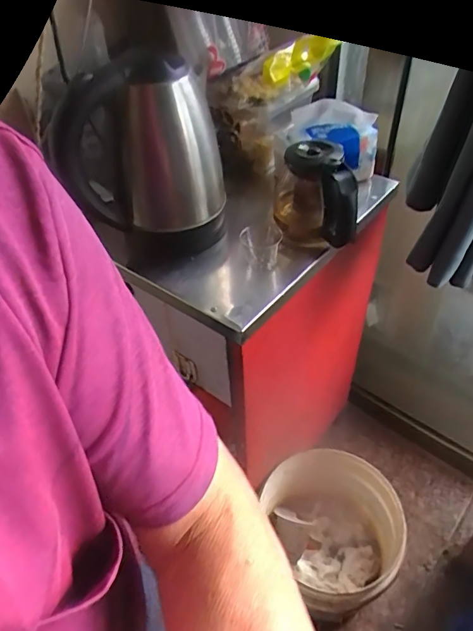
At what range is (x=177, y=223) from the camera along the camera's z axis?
2.206ft

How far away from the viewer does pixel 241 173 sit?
860mm

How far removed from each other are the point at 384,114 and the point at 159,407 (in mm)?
862

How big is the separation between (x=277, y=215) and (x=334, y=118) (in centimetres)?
23.0

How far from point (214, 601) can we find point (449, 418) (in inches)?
53.44

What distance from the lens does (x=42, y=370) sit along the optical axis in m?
0.21

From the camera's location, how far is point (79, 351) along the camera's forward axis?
0.24 meters

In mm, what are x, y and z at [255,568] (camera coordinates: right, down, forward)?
(11, 149, 278)

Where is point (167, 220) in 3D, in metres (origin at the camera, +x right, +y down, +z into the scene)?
(-0.098, -0.134, 0.668)

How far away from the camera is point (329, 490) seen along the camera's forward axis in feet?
3.31

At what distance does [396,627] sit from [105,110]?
1.05 meters

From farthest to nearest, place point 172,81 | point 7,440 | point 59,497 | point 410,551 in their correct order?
point 410,551 → point 172,81 → point 59,497 → point 7,440

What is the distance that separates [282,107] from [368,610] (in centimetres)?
98.3

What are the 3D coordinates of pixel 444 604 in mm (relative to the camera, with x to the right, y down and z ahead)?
(406, 563, 923)

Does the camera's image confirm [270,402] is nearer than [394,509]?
Yes

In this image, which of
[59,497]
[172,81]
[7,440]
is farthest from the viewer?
[172,81]

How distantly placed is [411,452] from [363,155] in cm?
79.7

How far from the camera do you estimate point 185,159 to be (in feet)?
2.05

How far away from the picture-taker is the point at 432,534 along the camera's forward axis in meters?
1.07

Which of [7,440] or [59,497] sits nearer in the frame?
[7,440]

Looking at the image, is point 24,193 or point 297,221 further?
point 297,221

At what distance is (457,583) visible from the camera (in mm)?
958

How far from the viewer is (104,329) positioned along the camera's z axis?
0.25 metres
